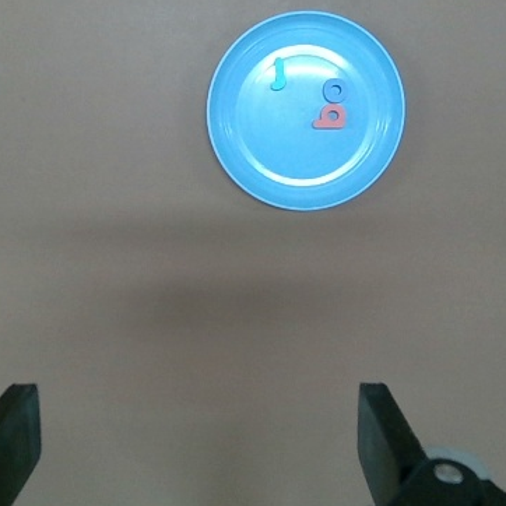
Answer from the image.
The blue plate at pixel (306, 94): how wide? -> 19.8 cm
